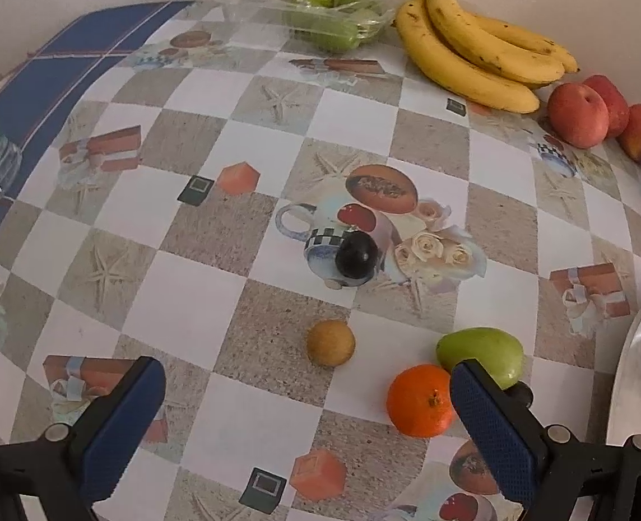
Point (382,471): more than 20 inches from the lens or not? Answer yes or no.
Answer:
no
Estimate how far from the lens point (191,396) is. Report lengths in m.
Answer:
about 0.177 meters
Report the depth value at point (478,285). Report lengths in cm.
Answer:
about 21.6 centimeters
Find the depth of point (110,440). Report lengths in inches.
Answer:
about 2.6 inches
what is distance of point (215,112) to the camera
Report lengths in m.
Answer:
about 0.263 meters
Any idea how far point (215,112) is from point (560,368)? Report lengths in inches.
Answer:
about 13.3 inches
